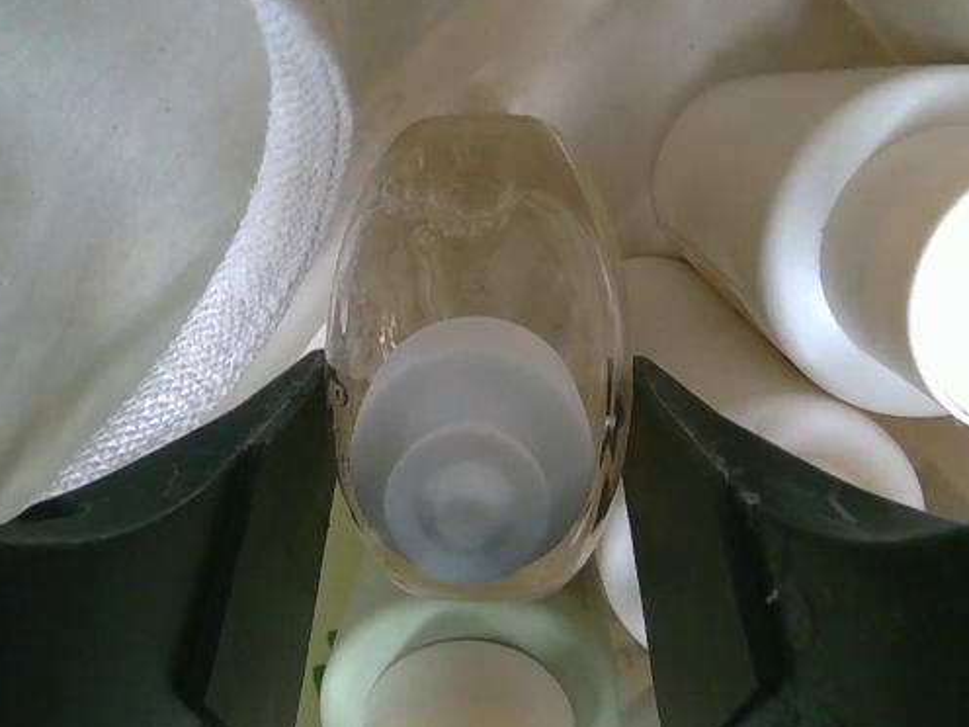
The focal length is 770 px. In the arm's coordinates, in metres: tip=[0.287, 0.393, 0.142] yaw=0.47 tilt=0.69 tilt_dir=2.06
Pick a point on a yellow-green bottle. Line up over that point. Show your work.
Yellow-green bottle: pixel (463, 681)
Spot straight below the gripper: (478, 370)
Offset right in the picture ~ -0.004 m
Offset up in the picture ~ -0.060 m
Picture right, in the arm's axes = (cos(yaw), sin(yaw)) = (cos(0.47), sin(0.47)) = (0.892, 0.453)
Picture up, in the arm's axes = (-sin(yaw), cos(yaw)) = (-0.453, 0.892)
Move = offset right * picture right + offset up * picture up = -0.004 * (0.892, 0.453) + (-0.060) * (-0.453, 0.892) = (0.024, -0.055) m
New position = tip + move = (0.287, 0.393) + (0.024, -0.055) = (0.311, 0.338) m
Distance to move = sqrt(0.024**2 + (-0.055)**2) = 0.060 m
Lined up to begin with (within 0.02 m)? 0.060 >= 0.02, so no
